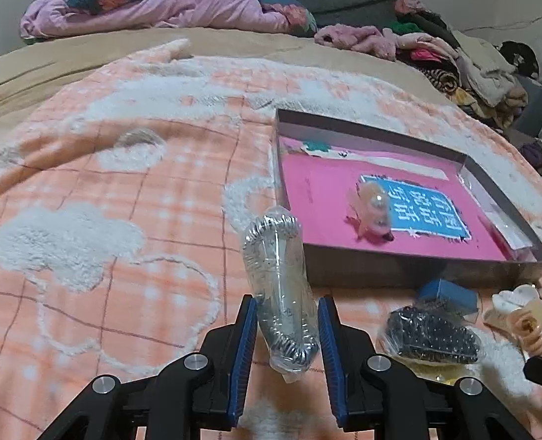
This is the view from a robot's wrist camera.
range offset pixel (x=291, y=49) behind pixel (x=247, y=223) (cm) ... 72
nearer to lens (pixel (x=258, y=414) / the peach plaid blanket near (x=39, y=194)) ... pixel (x=258, y=414)
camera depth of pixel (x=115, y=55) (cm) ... 67
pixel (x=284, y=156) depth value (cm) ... 34
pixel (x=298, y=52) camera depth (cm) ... 95
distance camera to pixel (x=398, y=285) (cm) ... 21
